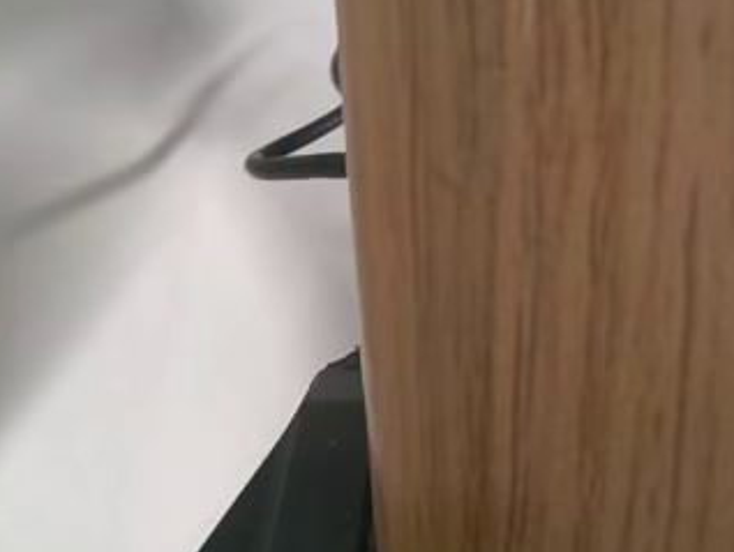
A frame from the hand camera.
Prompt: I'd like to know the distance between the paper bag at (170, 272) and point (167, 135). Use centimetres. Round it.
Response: not in this picture

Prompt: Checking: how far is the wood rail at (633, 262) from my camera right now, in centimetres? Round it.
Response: 6cm

